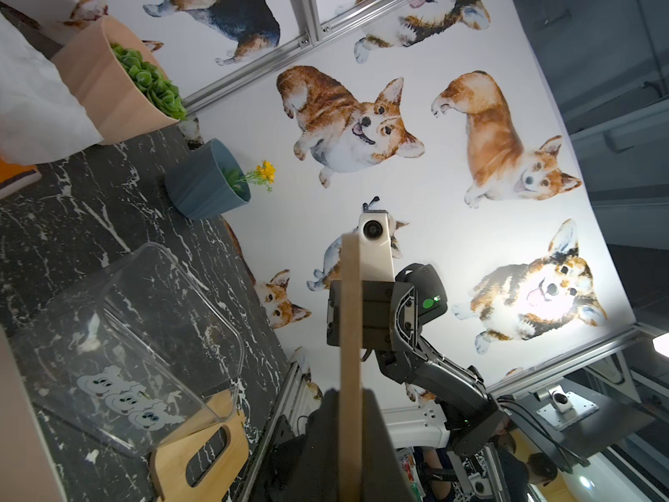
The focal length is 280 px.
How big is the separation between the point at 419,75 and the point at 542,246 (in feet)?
1.739

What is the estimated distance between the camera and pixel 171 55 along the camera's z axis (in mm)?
615

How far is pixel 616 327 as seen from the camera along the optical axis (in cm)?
70.9

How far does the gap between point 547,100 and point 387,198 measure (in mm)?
463

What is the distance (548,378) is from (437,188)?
0.583 metres

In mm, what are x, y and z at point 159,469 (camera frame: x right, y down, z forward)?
(-196, 231, 334)

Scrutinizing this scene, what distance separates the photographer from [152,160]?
57.1 centimetres

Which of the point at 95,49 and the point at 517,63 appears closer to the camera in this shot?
the point at 95,49

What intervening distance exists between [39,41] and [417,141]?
2.341 ft

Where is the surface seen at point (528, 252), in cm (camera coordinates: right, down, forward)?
(51.8, 0.3, 71.6)

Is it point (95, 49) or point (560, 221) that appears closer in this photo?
point (95, 49)

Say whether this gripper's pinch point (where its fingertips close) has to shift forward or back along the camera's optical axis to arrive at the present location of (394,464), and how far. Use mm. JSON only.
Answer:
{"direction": "back", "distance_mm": 32}

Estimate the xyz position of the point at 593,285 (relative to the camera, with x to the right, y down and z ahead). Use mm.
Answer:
(691, 85, 704)

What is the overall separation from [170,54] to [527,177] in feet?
2.885

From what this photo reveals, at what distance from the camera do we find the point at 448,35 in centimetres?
68.3

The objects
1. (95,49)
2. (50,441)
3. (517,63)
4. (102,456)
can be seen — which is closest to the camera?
(50,441)

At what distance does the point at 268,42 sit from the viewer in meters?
0.698

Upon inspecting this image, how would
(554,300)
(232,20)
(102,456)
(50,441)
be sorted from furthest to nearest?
(554,300), (232,20), (102,456), (50,441)

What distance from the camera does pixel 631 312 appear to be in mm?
701

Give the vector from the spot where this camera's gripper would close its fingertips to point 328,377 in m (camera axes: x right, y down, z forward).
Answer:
(-0.020, 0.297, 0.735)

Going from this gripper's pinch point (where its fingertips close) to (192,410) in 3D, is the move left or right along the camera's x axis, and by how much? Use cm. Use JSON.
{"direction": "left", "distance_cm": 14.8}

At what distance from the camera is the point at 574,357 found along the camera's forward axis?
0.732m

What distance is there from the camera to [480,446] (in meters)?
0.516

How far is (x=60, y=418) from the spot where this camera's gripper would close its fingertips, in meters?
0.329

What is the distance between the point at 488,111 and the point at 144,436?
0.874 m

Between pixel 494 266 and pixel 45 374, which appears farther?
pixel 494 266

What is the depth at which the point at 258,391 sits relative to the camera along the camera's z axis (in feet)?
1.939
